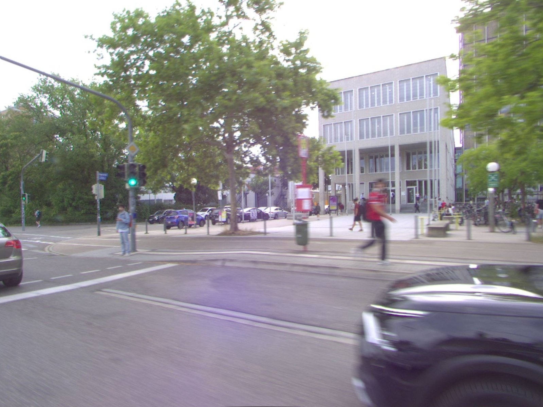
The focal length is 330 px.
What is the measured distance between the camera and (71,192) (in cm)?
3521

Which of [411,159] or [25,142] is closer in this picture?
[25,142]

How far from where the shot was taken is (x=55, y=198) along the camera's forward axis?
34.6 metres

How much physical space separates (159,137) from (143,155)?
1369 mm

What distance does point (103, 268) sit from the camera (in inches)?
361

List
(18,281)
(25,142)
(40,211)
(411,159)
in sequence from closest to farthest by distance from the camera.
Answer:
(18,281), (40,211), (25,142), (411,159)

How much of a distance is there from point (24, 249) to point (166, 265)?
3.48 m

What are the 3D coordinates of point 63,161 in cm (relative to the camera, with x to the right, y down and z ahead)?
(-2235, -433, 3516)

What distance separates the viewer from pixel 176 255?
35.4 feet

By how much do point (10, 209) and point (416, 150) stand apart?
51.7 metres

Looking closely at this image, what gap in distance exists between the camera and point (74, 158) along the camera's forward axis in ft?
106

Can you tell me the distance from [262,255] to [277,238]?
421 centimetres

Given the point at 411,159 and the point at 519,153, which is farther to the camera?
the point at 411,159

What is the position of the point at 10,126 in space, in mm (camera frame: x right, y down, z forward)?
(-27587, -7820, 34442)

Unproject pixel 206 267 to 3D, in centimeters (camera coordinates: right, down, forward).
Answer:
(-173, 163, 873)

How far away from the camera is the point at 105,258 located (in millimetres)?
11084

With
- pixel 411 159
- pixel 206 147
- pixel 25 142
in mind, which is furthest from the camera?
pixel 411 159

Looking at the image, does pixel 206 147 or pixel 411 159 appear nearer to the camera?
pixel 206 147

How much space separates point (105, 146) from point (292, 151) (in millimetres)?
29820

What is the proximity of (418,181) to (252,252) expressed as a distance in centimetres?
4607

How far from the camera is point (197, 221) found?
27796 mm

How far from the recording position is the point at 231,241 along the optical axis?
43.7 feet

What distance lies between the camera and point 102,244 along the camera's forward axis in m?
15.5
